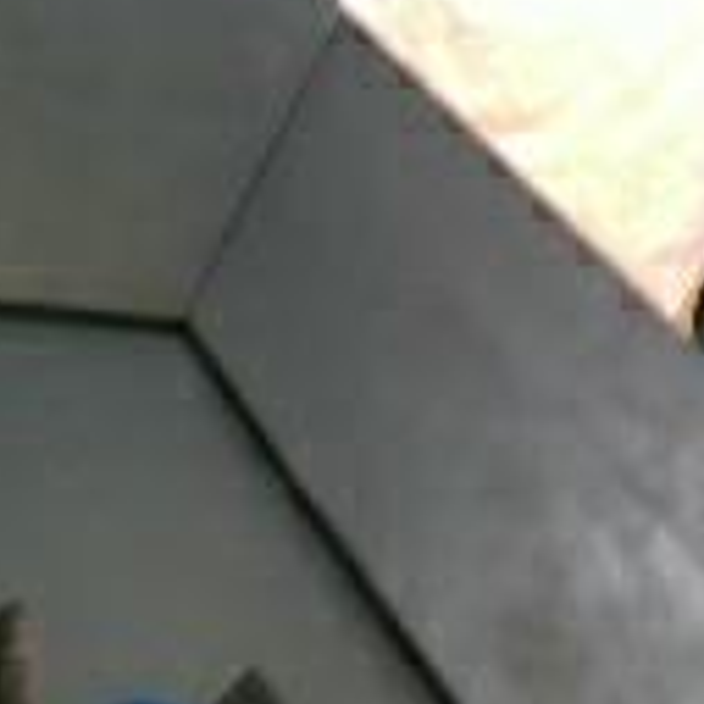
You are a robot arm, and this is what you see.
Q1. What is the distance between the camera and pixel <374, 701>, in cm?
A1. Close to 38.1 cm.

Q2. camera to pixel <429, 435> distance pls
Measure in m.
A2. Pixel <429, 435> sits about 0.453 m away.

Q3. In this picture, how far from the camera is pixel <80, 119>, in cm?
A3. Roughly 46.0 cm from the viewpoint.

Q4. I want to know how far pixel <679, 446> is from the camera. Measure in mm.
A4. I'd say 434 mm.

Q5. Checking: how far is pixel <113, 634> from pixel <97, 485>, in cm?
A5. About 6.7 cm.

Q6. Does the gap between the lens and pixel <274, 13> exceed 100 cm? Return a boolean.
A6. False

